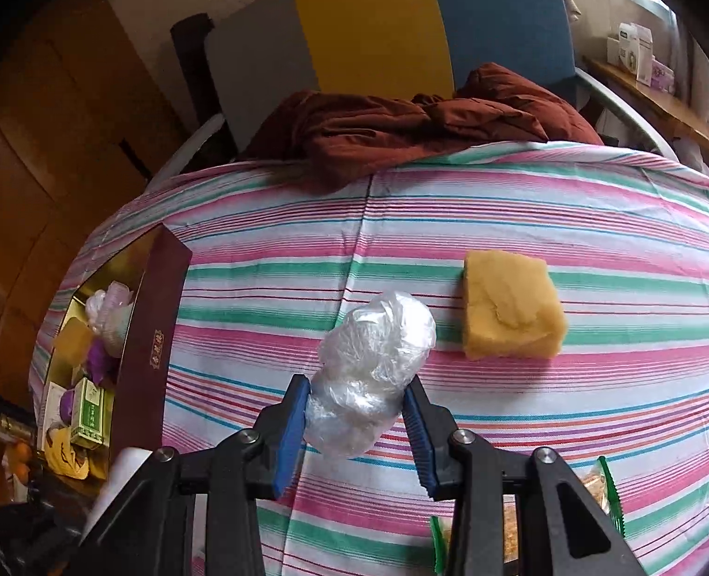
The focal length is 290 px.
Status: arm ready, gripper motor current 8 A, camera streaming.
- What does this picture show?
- A black two-fingered gripper holds a crumpled clear plastic bundle over a table with a striped cloth, with an open box on the left and a yellowish block on the right.
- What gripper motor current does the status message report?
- The reported gripper motor current is 8 A.
- How far from the camera would you say the yellow sponge at (509, 306) is?
- 13.9 cm
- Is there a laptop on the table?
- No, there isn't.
- What's the camera's distance to the rust-brown blanket at (408, 125)?
- 25.6 cm
